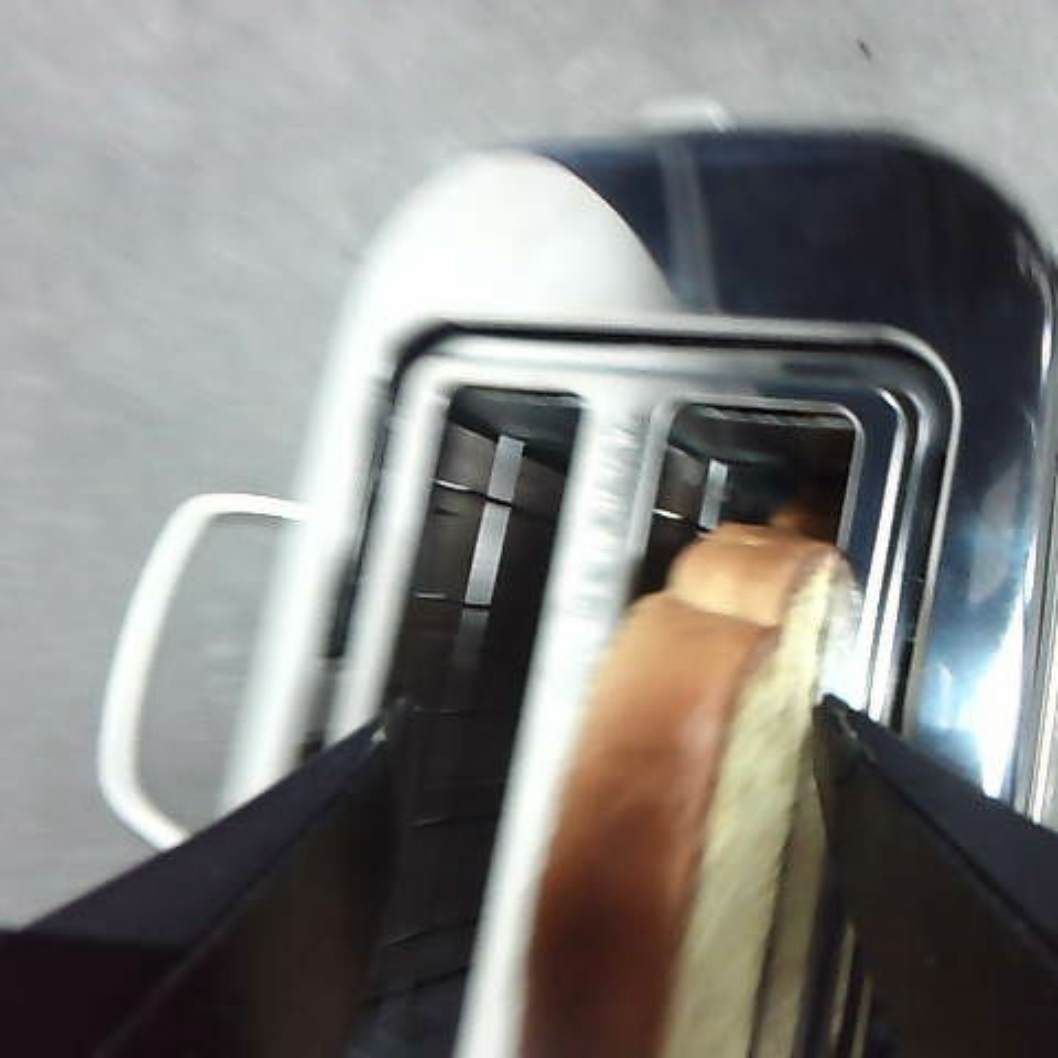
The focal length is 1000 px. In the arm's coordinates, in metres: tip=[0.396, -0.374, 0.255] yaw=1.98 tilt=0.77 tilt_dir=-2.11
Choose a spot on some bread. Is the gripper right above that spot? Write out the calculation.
Bread: at (644, 884)
Where the gripper would land: (624, 770)
Offset right in the picture: about 0.003 m
Offset up in the picture: about -0.012 m
Picture right, in the arm's axes = (cos(yaw), sin(yaw)) = (cos(1.98), sin(1.98)) = (-0.398, 0.917)
Picture up, in the arm's axes = (-sin(yaw), cos(yaw)) = (-0.917, -0.398)
Move = offset right * picture right + offset up * picture up = 0.003 * (-0.398, 0.917) + (-0.012) * (-0.917, -0.398) = (0.010, 0.008) m
Goal = tip + move = (0.396, -0.374) + (0.010, 0.008) = (0.406, -0.366) m
Distance to move = sqrt(0.010^2 + 0.008^2) = 0.013 m
Lined up (within 0.02 m)? 0.013 < 0.02, so yes
